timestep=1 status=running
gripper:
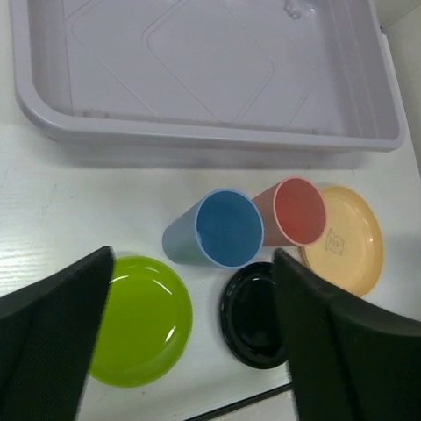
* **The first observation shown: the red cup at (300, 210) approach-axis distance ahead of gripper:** 219 millimetres
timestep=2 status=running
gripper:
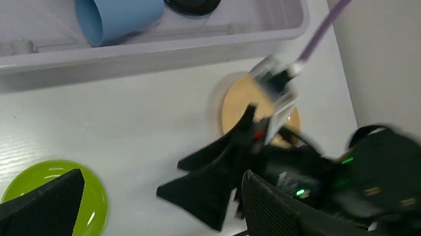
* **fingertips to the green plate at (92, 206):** 359 millimetres
